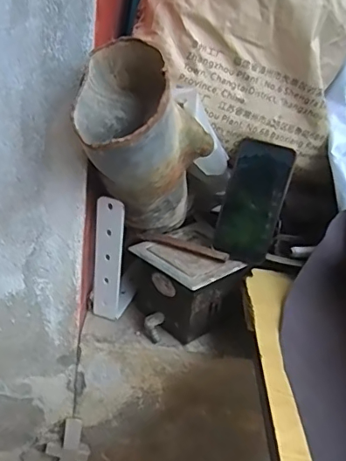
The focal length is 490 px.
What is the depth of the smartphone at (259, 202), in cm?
68.0
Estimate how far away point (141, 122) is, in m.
0.55
